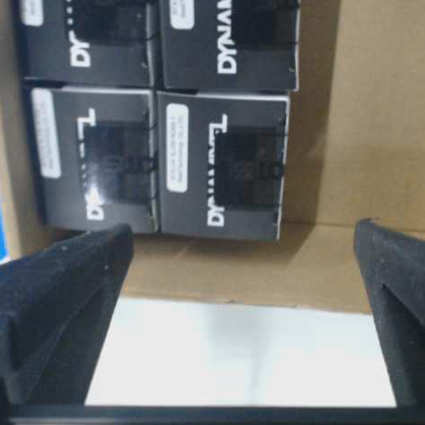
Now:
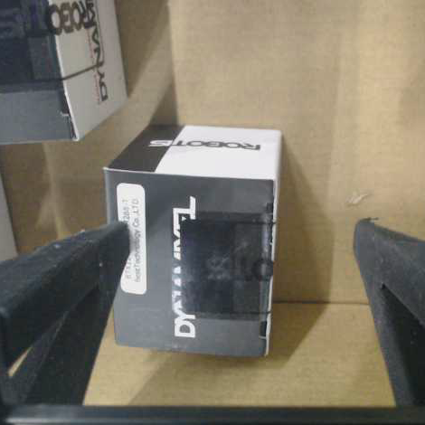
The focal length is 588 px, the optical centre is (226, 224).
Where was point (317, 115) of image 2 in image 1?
out of view
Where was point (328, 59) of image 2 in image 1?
out of view
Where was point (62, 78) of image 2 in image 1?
[295, 41]
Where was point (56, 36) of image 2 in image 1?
[298, 9]
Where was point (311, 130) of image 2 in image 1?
out of view
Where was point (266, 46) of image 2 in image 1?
[416, 23]
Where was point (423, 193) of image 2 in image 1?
out of view
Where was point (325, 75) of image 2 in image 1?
out of view
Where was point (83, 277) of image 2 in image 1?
on the gripper
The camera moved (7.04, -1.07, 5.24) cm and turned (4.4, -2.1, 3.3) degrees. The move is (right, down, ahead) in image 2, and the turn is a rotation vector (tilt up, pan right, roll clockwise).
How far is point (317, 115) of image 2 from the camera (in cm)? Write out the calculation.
In image 1: out of view, so can't triangulate
Estimated depth: about 20.2 cm
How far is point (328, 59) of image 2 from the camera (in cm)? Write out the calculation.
In image 1: out of view, so can't triangulate
Estimated depth: about 19.4 cm
